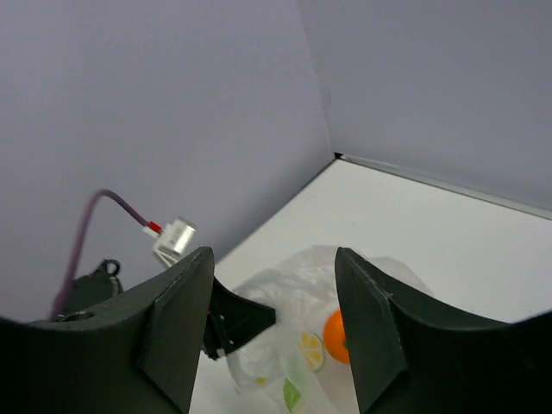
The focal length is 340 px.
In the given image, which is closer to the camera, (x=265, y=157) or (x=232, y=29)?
(x=232, y=29)

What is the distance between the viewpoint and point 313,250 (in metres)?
0.673

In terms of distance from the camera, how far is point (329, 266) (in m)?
0.636

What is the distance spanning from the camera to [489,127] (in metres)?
0.632

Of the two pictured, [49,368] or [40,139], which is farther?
[40,139]

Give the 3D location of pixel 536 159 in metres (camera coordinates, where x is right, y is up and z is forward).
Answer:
(0.476, 0.083, 0.607)

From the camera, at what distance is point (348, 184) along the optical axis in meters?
0.855

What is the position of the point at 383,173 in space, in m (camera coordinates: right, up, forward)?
(0.275, 0.079, 0.845)

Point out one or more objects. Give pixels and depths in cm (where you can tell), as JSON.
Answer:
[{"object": "orange fruit", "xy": [335, 335], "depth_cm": 47.6}, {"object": "bag", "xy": [289, 297]}]

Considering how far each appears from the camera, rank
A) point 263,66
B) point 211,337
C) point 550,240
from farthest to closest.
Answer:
1. point 263,66
2. point 550,240
3. point 211,337

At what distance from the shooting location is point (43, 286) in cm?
61.8

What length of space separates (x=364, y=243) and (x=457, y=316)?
0.643 metres

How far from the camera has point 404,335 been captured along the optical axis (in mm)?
68

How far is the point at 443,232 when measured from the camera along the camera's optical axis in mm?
658

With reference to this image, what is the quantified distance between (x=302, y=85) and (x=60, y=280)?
2.235 ft

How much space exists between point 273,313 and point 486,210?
0.515 m

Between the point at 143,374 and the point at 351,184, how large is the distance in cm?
81.6

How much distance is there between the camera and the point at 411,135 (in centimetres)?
78.3
